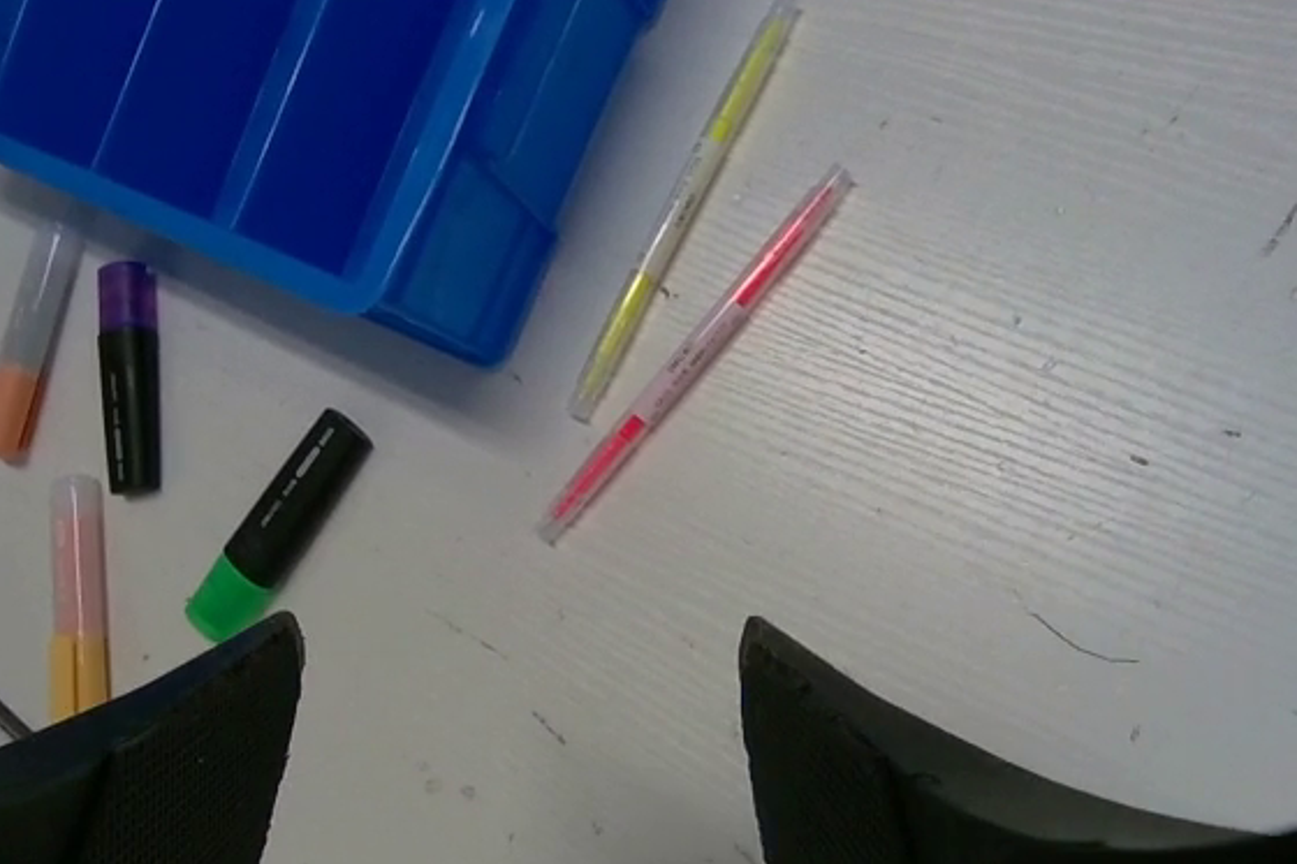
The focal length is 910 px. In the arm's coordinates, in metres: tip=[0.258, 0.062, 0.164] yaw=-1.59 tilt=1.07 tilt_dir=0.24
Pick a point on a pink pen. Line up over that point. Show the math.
Pink pen: at (783, 249)
Going straight down, the gripper lands at: (741, 643)
Offset right in the picture ≈ 0.019 m
Offset up in the picture ≈ 0.124 m
Picture right, in the arm's axes = (cos(yaw), sin(yaw)) = (cos(-1.59), sin(-1.59)) = (-0.019, -1.000)
Picture up, in the arm's axes = (-sin(yaw), cos(yaw)) = (1.000, -0.019)
Move = offset right × picture right + offset up × picture up = 0.019 × (-0.019, -1.000) + 0.124 × (1.000, -0.019) = (0.124, -0.021) m
Goal = tip + move = (0.258, 0.062) + (0.124, -0.021) = (0.382, 0.041) m
Length of the move = √(0.124² + (-0.021)²) = 0.126 m
Lined up to begin with (within 0.02 m)? 0.126 ≥ 0.02, so no
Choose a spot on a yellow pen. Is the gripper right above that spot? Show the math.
Yellow pen: at (733, 105)
Going straight down, the gripper lands at: (741, 643)
Offset right in the picture ≈ 0.004 m
Offset up in the picture ≈ 0.176 m
Picture right, in the arm's axes = (cos(yaw), sin(yaw)) = (cos(-1.59), sin(-1.59)) = (-0.019, -1.000)
Picture up, in the arm's axes = (-sin(yaw), cos(yaw)) = (1.000, -0.019)
Move = offset right × picture right + offset up × picture up = 0.004 × (-0.019, -1.000) + 0.176 × (1.000, -0.019) = (0.176, -0.007) m
Goal = tip + move = (0.258, 0.062) + (0.176, -0.007) = (0.434, 0.055) m
Length of the move = √(0.176² + (-0.007)²) = 0.176 m
Lined up (within 0.02 m)? 0.176 ≥ 0.02, so no
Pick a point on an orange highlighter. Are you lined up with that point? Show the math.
Orange highlighter: at (79, 591)
Going straight down, the gripper lands at: (741, 643)
Offset right in the picture ≈ -0.296 m
Offset up in the picture ≈ 0.020 m
Picture right, in the arm's axes = (cos(yaw), sin(yaw)) = (cos(-1.59), sin(-1.59)) = (-0.019, -1.000)
Picture up, in the arm's axes = (-sin(yaw), cos(yaw)) = (1.000, -0.019)
Move = offset right × picture right + offset up × picture up = -0.296 × (-0.019, -1.000) + 0.020 × (1.000, -0.019) = (0.026, 0.296) m
Goal = tip + move = (0.258, 0.062) + (0.026, 0.296) = (0.284, 0.358) m
Length of the move = √(0.026² + 0.296²) = 0.297 m
Lined up (within 0.02 m)? 0.297 ≥ 0.02, so no
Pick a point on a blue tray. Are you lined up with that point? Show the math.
Blue tray: at (357, 133)
Going straight down, the gripper lands at: (741, 643)
Offset right in the picture ≈ -0.135 m
Offset up in the picture ≈ 0.188 m
Picture right, in the arm's axes = (cos(yaw), sin(yaw)) = (cos(-1.59), sin(-1.59)) = (-0.019, -1.000)
Picture up, in the arm's axes = (-sin(yaw), cos(yaw)) = (1.000, -0.019)
Move = offset right × picture right + offset up × picture up = -0.135 × (-0.019, -1.000) + 0.188 × (1.000, -0.019) = (0.191, 0.131) m
Goal = tip + move = (0.258, 0.062) + (0.191, 0.131) = (0.449, 0.193) m
Length of the move = √(0.191² + 0.131²) = 0.232 m
Lined up (within 0.02 m)? 0.232 ≥ 0.02, so no
